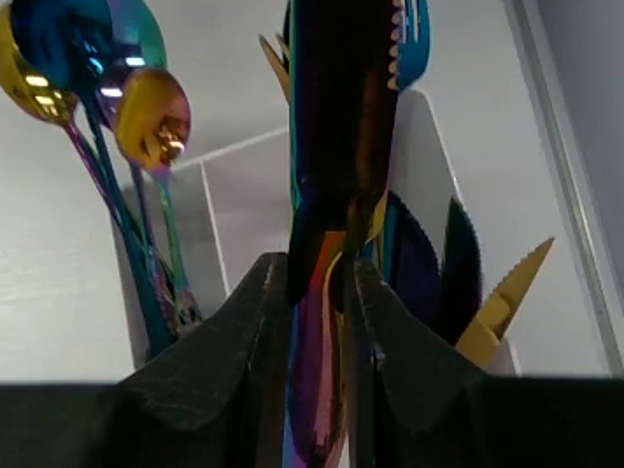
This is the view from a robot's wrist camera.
pixel (586, 237) distance from pixel (367, 139) (centimetres) = 37.0
depth reading for pixel (253, 312) (centimetres) = 10.8
spatial distance pixel (253, 312) to pixel (120, 211) (centimetres) = 22.7
